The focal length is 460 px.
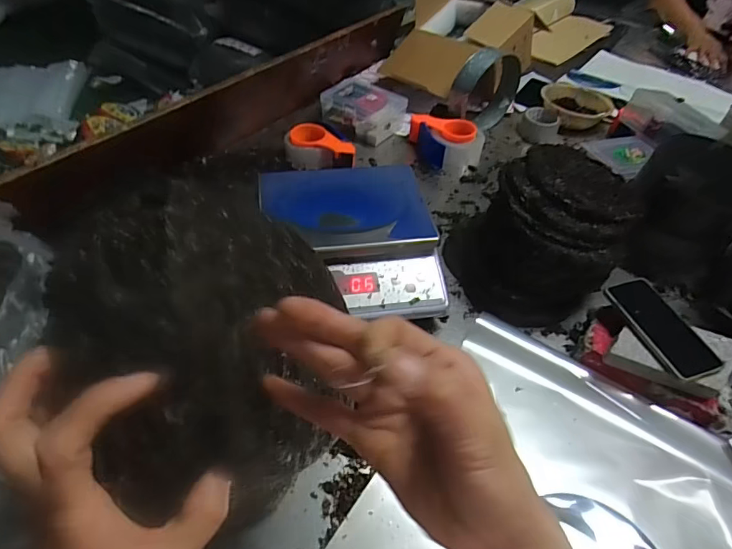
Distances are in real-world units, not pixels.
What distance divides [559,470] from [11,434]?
62.4 cm

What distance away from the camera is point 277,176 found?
0.808 metres

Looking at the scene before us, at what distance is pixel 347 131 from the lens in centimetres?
110.3

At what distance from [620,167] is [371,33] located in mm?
719

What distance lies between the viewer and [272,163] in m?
0.988

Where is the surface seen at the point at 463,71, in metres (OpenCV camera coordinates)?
(0.219, -0.457, 1.044)

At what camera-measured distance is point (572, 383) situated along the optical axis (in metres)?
0.658

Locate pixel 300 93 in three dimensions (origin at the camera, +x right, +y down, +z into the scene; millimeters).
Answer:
(-163, -448, 1149)

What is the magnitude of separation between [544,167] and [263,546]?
67.3 centimetres

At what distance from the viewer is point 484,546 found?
8.75 inches

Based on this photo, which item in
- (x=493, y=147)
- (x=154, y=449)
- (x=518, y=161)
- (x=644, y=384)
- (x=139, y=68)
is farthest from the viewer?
(x=139, y=68)

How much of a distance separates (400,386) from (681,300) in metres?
0.815

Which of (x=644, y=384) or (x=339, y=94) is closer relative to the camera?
(x=644, y=384)

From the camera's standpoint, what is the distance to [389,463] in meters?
0.236

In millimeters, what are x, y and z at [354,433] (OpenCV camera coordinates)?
(-6, 84, 244)

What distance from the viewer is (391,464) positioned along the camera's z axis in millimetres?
235

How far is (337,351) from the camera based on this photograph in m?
0.235

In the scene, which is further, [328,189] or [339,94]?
[339,94]

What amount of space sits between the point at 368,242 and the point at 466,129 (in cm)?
48.8

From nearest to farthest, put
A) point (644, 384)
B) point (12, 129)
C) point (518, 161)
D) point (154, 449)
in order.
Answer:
point (154, 449)
point (644, 384)
point (518, 161)
point (12, 129)

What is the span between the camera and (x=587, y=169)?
30.82 inches

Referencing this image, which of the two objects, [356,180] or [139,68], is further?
[139,68]

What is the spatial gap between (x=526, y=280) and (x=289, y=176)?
16.98 inches
